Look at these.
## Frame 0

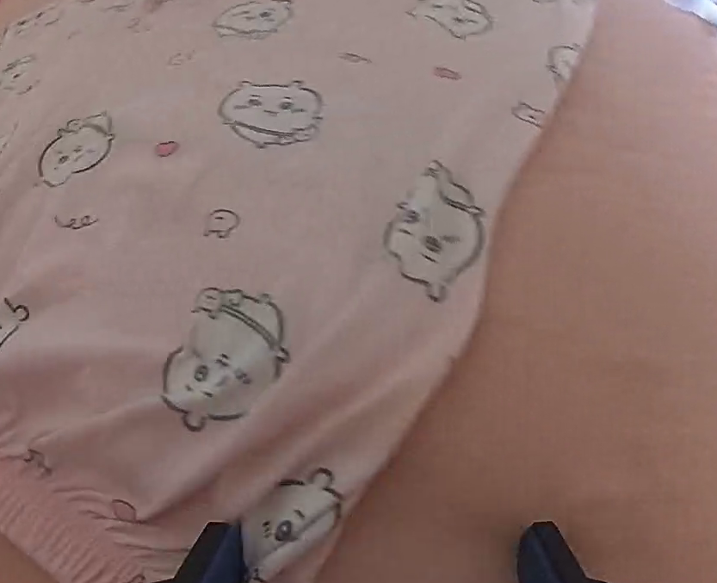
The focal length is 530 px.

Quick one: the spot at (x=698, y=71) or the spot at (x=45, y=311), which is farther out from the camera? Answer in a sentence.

The spot at (x=698, y=71) is farther.

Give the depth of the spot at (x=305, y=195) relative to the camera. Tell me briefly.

Close to 163 millimetres.

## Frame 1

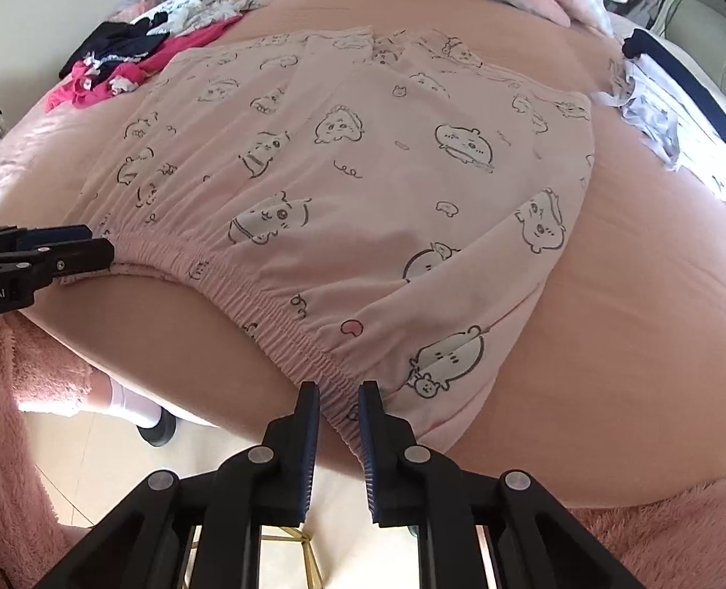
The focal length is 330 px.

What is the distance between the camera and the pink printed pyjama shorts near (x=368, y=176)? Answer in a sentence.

It's about 171 millimetres away.

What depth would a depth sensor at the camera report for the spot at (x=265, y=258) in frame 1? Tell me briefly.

Looks like 146 millimetres.

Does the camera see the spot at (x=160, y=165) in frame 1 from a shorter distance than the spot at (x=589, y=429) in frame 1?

nope

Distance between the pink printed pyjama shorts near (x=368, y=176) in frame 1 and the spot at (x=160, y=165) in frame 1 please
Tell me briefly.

roughly 149 millimetres

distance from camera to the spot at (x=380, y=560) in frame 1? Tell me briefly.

Roughly 416 millimetres from the viewpoint.

